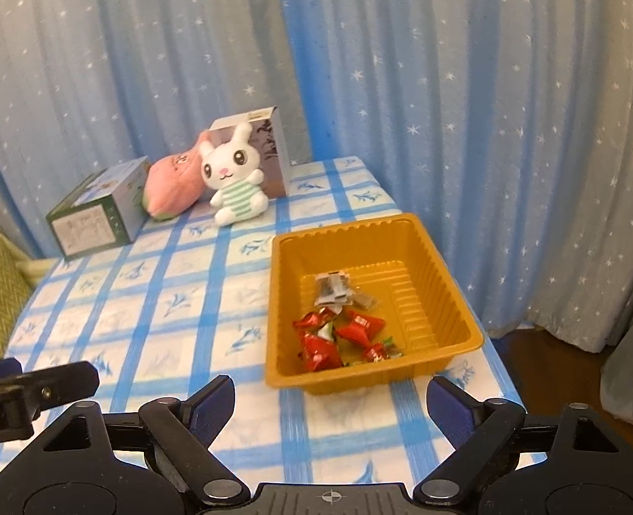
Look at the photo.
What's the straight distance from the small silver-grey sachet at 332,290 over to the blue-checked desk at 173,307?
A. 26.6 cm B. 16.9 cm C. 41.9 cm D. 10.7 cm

A

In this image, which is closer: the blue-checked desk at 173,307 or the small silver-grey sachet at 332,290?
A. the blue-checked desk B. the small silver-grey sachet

B

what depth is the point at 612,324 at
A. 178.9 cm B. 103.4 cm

B

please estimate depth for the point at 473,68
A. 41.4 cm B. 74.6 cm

B

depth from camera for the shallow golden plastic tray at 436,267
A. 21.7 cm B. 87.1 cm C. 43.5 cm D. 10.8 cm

C

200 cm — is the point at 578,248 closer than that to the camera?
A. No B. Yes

B

